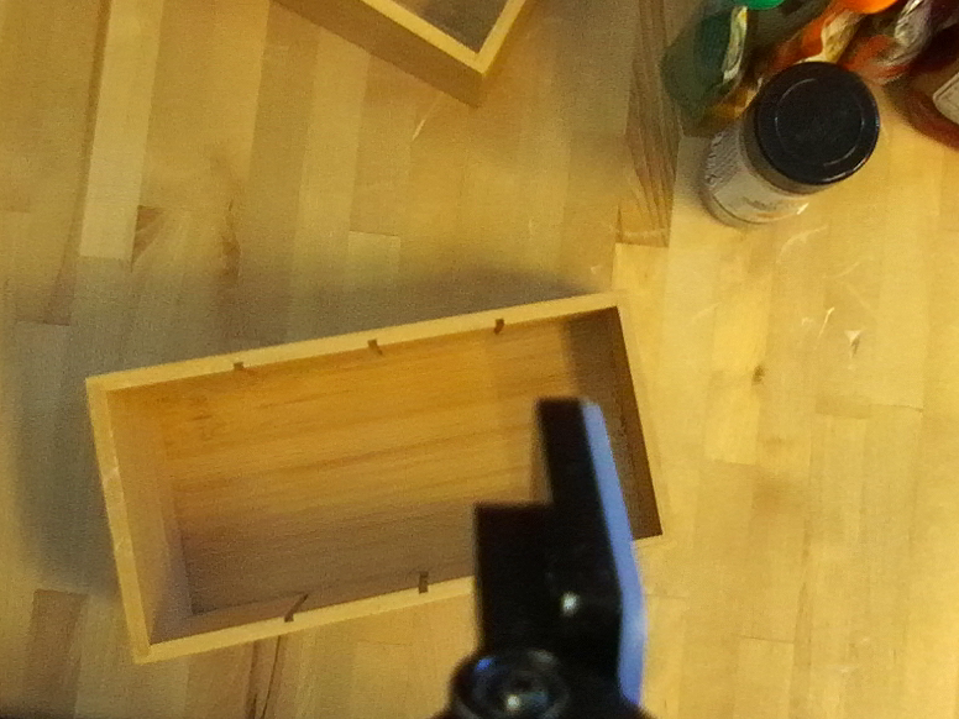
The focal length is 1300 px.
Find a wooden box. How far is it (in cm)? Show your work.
Position in the image: (304, 460)
Endpoints: (109, 521), (641, 426)
Size in pixels = √((641 - 109)² + (521 - 426)²) = 540 px
Actual size ≈ 26.2 cm
Distance = focal length × actual size / size in pixels = 1300 × 26.2 / 540 = 63.1 cm
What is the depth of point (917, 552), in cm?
67.3
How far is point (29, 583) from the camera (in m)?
0.676
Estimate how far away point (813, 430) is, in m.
0.678
